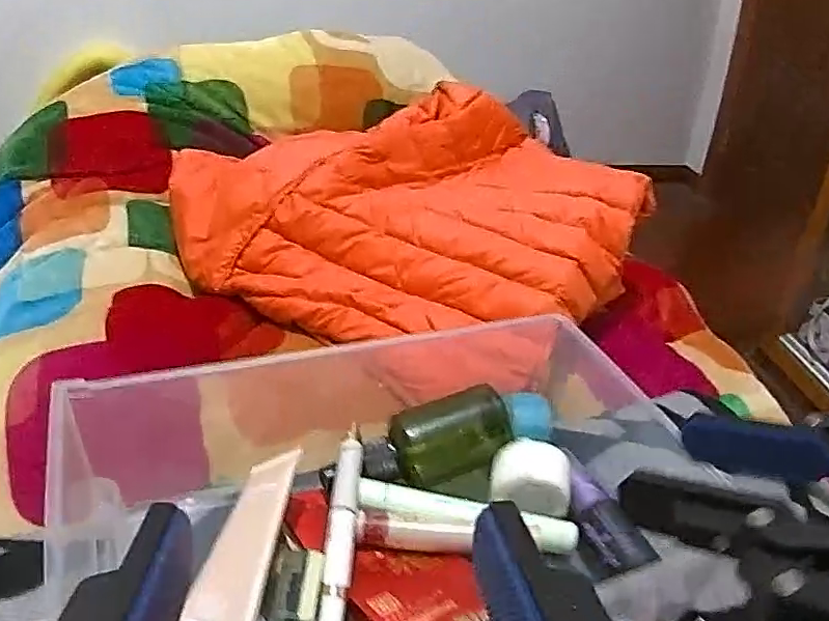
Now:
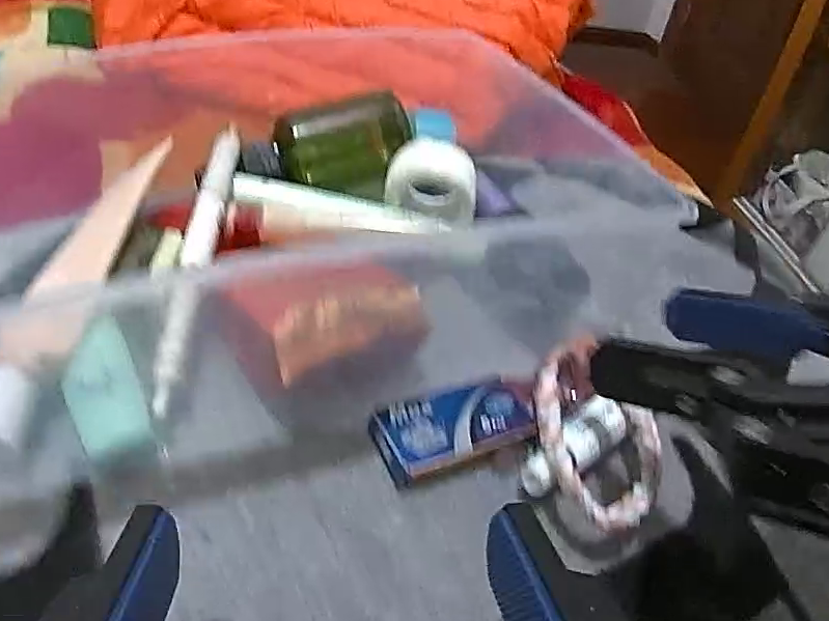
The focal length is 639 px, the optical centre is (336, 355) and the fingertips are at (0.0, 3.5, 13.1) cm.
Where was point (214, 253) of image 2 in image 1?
[351, 570]
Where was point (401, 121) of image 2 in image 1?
[500, 414]
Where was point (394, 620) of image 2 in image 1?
out of view
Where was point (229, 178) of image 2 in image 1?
[356, 487]
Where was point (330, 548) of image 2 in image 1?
out of view
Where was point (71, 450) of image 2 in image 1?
out of view
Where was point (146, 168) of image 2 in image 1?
[281, 480]
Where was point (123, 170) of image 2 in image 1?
[253, 466]
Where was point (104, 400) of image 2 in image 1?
out of view
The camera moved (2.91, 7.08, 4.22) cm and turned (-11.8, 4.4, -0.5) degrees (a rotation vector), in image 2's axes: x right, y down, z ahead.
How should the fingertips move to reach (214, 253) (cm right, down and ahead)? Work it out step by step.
Match in image 1: (351, 570)
Lens distortion: small
Corrected for the turn = (351, 570) rotated by (11.8, -4.4, 0.5) degrees = (301, 431)
Shift in y = 431 - 253 = 178 px
Pixels from centre = 431 - 355 = 76 px
Depth = (focal length * move down - pixels from centre * move ahead) / shift = (639 * 7.08 - 76 * 4.22) / 178 = (4524.12 - 320.72) / 178 = 4203.4 / 178 = 23.6 cm
Right of the camera ~ -4.6 cm
Down from the camera ~ -3.9 cm
Offset = (right, down, depth) - fingertips = (-4.6, -3.9, 23.6) - (0.0, 3.5, 13.1) = (-4.6, -7.4, 10.5) cm
Between the fingers? no
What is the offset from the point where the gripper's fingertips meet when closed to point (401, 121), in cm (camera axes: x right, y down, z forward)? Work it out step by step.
Match in image 1: (500, 414)
Lens distortion: too large to triangulate
Depth ~ 26.9 cm
Right of the camera ~ 2.9 cm
Down from the camera ~ -10.4 cm
Offset = (right, down, depth) - fingertips = (2.9, -10.4, 26.9) - (0.0, 3.5, 13.1) = (2.9, -13.9, 13.8) cm
Between the fingers? no
